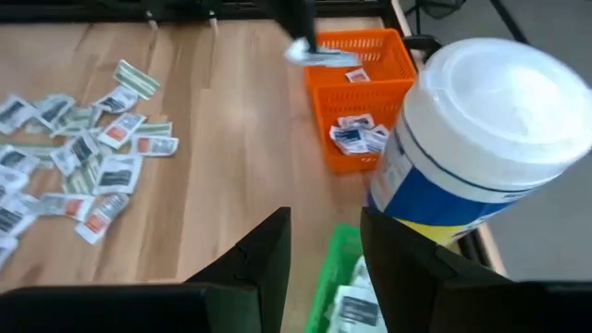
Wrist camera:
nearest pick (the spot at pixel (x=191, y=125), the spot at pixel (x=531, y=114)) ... the spot at pixel (x=531, y=114)
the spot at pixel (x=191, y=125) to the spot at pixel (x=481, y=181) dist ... 36.5 cm
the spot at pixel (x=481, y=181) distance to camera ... 17.9 cm
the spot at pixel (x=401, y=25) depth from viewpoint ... 52.9 cm
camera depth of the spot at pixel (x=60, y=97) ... 43.8 cm
